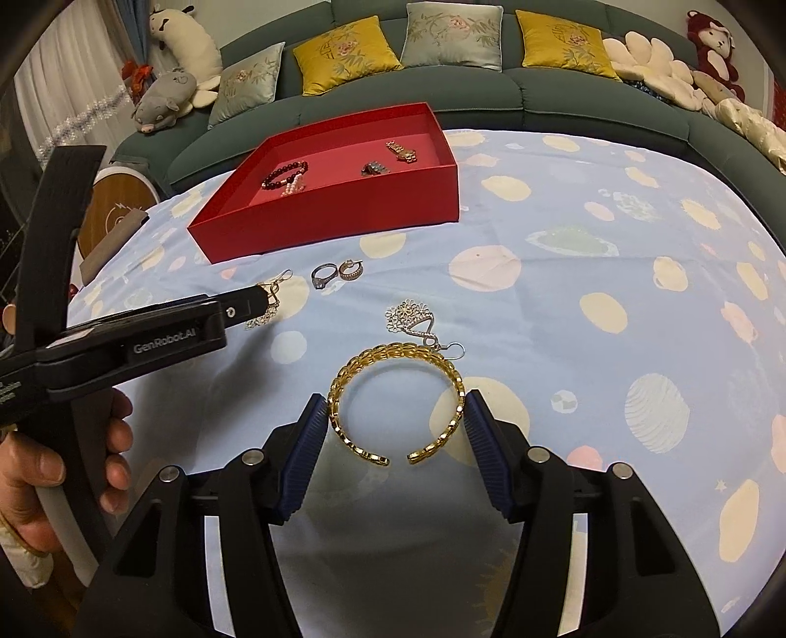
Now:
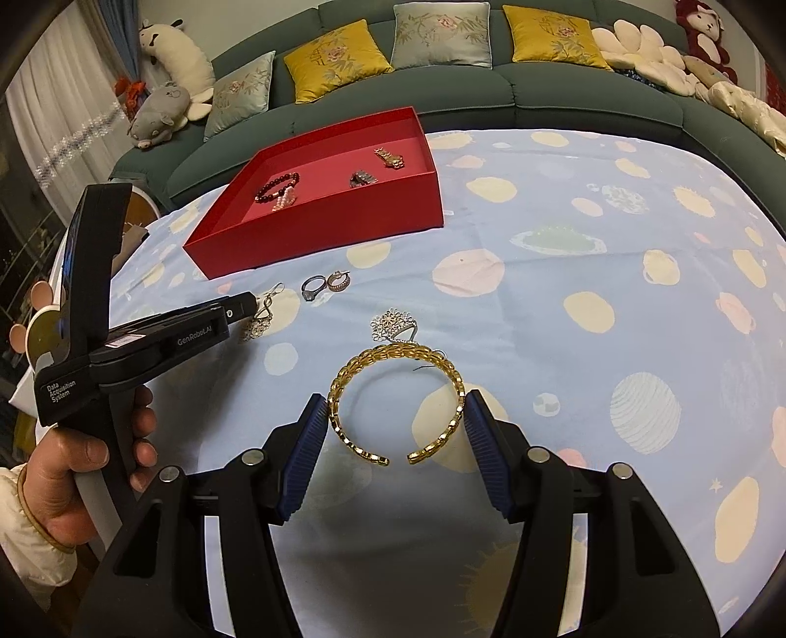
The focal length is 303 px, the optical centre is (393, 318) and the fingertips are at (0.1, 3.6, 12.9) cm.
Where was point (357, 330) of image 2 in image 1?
[370, 320]
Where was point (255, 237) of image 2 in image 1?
[262, 223]
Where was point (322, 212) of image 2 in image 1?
[333, 200]
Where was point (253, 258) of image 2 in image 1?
[260, 243]
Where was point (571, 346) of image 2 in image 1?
[586, 344]
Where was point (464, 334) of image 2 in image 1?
[482, 328]
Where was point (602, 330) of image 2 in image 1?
[616, 331]
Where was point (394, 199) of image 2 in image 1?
[409, 190]
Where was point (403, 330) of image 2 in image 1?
[419, 322]
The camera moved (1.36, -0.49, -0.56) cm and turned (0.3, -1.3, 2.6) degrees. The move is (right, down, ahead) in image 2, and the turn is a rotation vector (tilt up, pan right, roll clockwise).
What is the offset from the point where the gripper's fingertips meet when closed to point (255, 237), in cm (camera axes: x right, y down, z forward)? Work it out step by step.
In image 1: (262, 223)
Lens distortion: too large to triangulate
Depth ≈ 23.3 cm
Right of the camera ≈ -11.8 cm
Down from the camera ≈ -6.9 cm
From the fingertips = (right, down, depth) − fingertips = (-11.8, -6.9, 23.3) − (0.1, 3.6, 12.9) = (-11.9, -10.5, 10.4) cm
Would closing now pinch that exact spot? no
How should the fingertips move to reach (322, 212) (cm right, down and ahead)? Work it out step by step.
In image 1: (333, 200)
Lens distortion: too large to triangulate
Depth ≈ 22.0 cm
Right of the camera ≈ -5.5 cm
Down from the camera ≈ -8.2 cm
From the fingertips = (right, down, depth) − fingertips = (-5.5, -8.2, 22.0) − (0.1, 3.6, 12.9) = (-5.6, -11.8, 9.1) cm
Would closing now pinch that exact spot? no
